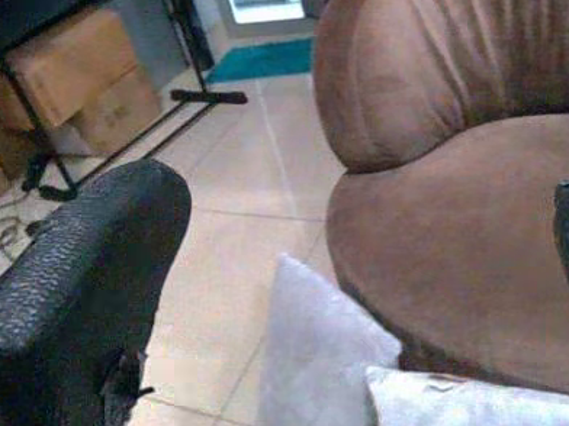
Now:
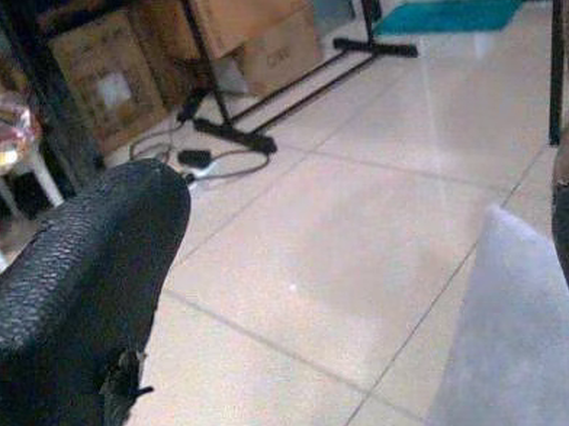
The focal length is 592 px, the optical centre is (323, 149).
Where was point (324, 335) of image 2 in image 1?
[176, 374]
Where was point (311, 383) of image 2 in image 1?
[167, 418]
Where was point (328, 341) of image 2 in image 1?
[180, 378]
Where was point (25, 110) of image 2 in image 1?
out of view
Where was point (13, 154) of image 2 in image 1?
out of view
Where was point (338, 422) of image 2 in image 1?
out of view
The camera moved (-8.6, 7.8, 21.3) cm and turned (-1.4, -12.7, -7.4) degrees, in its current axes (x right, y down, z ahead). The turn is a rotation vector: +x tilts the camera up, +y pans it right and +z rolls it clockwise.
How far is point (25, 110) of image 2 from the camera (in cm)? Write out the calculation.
Match in image 1: out of view, so can't triangulate
Depth ≈ 139.5 cm
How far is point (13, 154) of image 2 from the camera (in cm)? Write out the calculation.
Match in image 1: out of view, so can't triangulate
Depth ≈ 134.4 cm
